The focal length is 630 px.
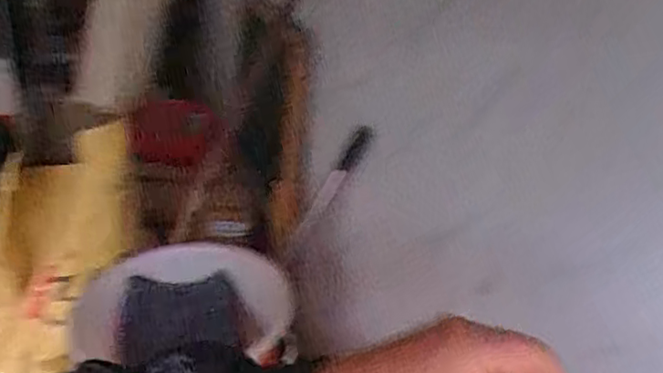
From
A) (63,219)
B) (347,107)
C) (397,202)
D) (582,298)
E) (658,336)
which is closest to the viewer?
(658,336)

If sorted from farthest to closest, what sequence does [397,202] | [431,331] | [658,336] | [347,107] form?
[397,202] → [347,107] → [658,336] → [431,331]

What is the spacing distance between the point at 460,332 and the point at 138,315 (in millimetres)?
1107

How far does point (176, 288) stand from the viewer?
1.289 meters

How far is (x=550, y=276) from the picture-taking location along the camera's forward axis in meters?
0.786

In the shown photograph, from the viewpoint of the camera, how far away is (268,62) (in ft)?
3.143

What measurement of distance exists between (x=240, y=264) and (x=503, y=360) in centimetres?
99.2

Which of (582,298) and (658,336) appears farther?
(582,298)

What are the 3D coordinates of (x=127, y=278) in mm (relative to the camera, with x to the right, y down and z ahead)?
(-407, 183, 1257)

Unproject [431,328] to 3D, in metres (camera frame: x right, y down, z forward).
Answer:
(0.058, 0.083, 0.367)

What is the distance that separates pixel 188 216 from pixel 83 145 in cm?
40.0

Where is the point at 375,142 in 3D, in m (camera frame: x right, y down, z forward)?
(0.080, -0.080, 1.155)

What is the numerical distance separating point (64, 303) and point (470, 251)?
34.69 inches

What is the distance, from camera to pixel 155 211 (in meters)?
1.651

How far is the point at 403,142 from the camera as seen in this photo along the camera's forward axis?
115.2 cm

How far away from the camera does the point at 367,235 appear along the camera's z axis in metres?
1.397

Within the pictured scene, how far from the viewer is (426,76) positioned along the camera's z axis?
40.63 inches

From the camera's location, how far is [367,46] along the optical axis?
38.72 inches

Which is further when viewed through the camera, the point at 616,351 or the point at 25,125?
the point at 25,125

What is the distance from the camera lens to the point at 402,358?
0.362 metres

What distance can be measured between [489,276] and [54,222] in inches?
41.29

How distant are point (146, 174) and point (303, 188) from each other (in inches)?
17.08

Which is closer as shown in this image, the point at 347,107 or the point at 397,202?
the point at 347,107
